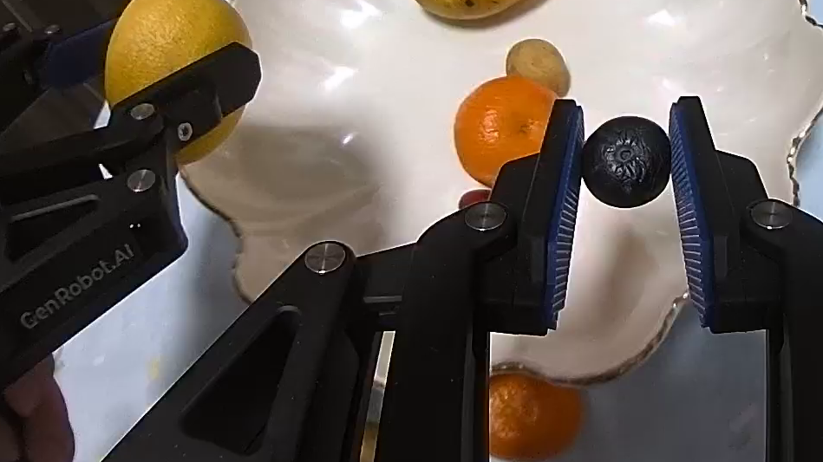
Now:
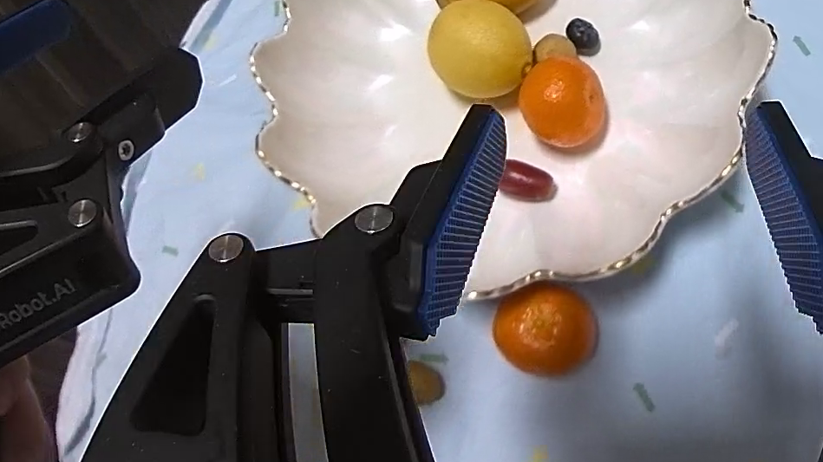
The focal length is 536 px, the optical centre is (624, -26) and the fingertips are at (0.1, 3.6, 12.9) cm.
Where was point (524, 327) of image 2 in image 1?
[493, 412]
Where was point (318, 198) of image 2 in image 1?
[246, 225]
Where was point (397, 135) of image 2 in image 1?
[356, 144]
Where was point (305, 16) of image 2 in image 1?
out of view
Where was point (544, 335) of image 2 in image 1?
[514, 423]
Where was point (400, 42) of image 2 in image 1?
[366, 28]
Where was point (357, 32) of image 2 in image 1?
[315, 13]
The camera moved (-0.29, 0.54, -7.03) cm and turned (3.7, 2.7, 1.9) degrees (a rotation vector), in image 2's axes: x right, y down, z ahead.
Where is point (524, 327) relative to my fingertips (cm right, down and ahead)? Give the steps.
Match in image 1: (493, 412)
Lens distortion: too large to triangulate
Depth by eye ≈ 18.6 cm
Right of the camera ≈ -4.2 cm
Down from the camera ≈ 14.8 cm
From the fingertips = (right, down, depth) − fingertips = (-4.2, 14.8, 18.6) − (0.1, 3.6, 12.9) = (-4.3, 11.2, 5.7) cm
Would the fingertips close on that exact spot? no
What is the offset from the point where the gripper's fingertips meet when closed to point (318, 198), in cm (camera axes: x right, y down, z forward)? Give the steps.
Match in image 1: (246, 225)
Lens distortion: too large to triangulate
Depth by eye ≈ 20.4 cm
Right of the camera ≈ -14.3 cm
Down from the camera ≈ 10.5 cm
From the fingertips = (right, down, depth) − fingertips = (-14.3, 10.5, 20.4) − (0.1, 3.6, 12.9) = (-14.4, 6.9, 7.5) cm
Would the fingertips close on that exact spot? no
